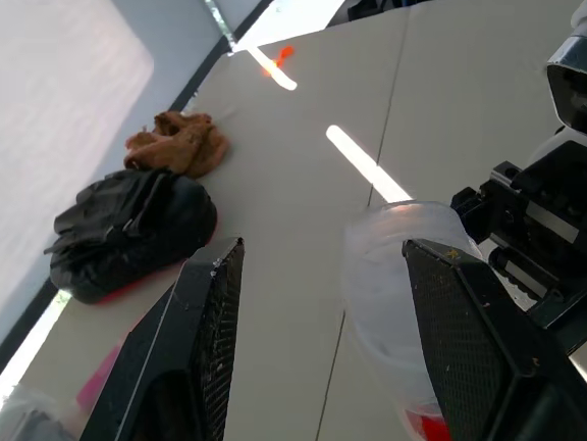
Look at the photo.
Tell me how far it is between the spot at pixel (200, 68) and the spot at pixel (32, 406). Answer in centimetres. Round it. Don't use digits. Answer: eighty-six centimetres
With the spot at pixel (223, 279) as zero, what's the depth of the spot at pixel (200, 68), in centimetres? Round it. Don't use digits. Answer: ninety-four centimetres
Let me know the depth of the spot at pixel (491, 346). Answer in centimetres. Round it. Don't use digits. Answer: six centimetres
Is it the spot at pixel (32, 406) or the spot at pixel (49, 343) that's farther from the camera? Answer: the spot at pixel (49, 343)
Could you check if the spot at pixel (198, 116) is closer to the camera than 39 centimetres? Reply YES or NO. Answer: NO
Quick one: depth of the spot at pixel (201, 111), in centimetres? Round it. Don't use digits. Answer: seventy-two centimetres
